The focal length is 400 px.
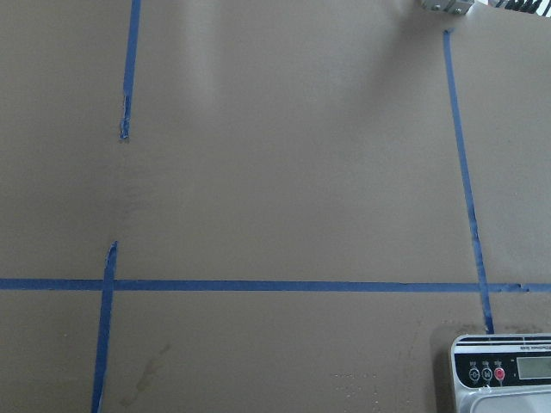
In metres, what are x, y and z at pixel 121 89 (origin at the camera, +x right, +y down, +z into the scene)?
(-0.164, -0.127, 0.426)

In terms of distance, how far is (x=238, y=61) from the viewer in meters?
0.464

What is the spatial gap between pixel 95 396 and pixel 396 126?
42.4 centimetres

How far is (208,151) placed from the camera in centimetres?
42.8

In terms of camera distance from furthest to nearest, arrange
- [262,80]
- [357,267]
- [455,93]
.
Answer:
[455,93], [262,80], [357,267]

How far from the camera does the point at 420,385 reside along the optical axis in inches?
16.11

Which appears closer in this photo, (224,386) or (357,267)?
(224,386)

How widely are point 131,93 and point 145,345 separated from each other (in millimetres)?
258

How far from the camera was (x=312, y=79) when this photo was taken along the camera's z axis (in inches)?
18.82

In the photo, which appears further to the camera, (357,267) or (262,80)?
(262,80)

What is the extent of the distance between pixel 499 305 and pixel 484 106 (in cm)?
25.3

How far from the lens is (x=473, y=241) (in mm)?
466

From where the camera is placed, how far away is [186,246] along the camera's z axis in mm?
398

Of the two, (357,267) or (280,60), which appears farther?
(280,60)

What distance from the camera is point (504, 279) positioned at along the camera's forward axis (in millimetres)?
461

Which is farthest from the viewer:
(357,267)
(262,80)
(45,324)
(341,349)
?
(262,80)

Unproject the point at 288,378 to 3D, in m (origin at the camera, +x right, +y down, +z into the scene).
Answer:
(0.012, 0.163, 0.385)

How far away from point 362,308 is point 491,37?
0.425m

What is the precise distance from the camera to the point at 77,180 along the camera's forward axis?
0.393 meters

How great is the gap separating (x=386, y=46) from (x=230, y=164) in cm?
26.4

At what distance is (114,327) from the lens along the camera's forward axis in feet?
1.200

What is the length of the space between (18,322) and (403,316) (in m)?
0.370

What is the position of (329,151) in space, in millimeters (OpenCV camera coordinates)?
(61, -66, 458)
